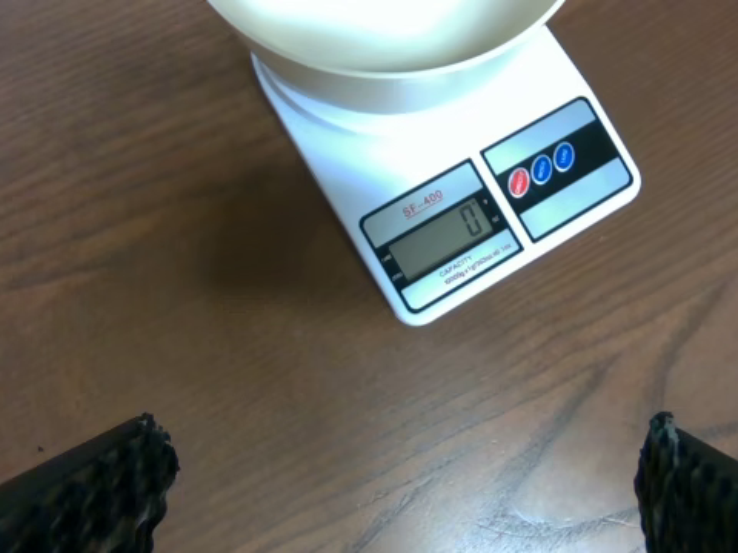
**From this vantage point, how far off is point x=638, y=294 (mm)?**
Depth: 258 mm.

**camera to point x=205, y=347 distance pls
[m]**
Close to 0.263 m.

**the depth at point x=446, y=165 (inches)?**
The depth is 10.0 in.

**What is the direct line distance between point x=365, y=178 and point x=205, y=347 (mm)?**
The distance is about 119 mm.

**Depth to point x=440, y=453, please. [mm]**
Around 248 mm.

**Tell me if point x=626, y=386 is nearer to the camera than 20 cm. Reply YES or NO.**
NO

